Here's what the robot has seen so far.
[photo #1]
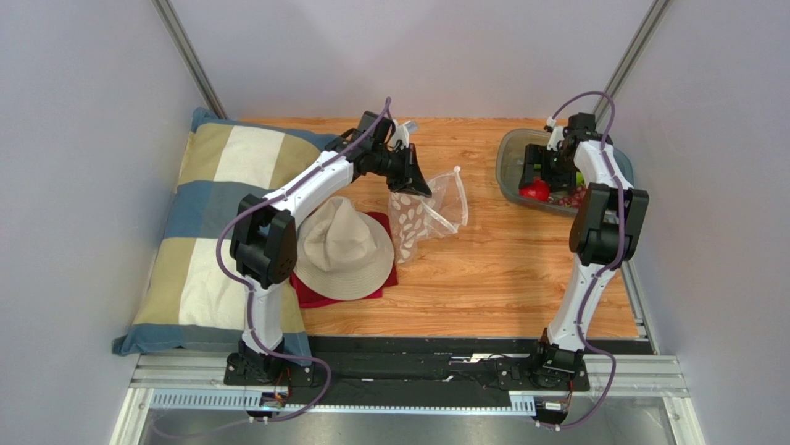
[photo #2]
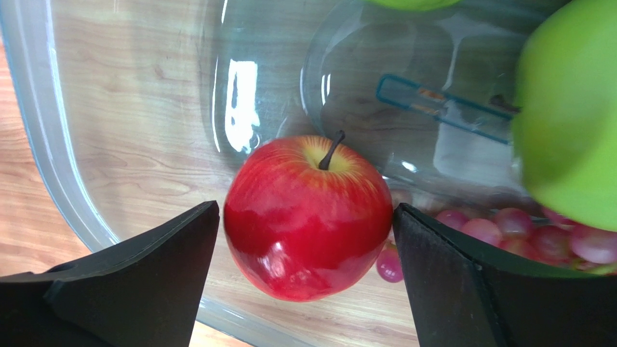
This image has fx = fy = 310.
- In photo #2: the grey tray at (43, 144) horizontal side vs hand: left
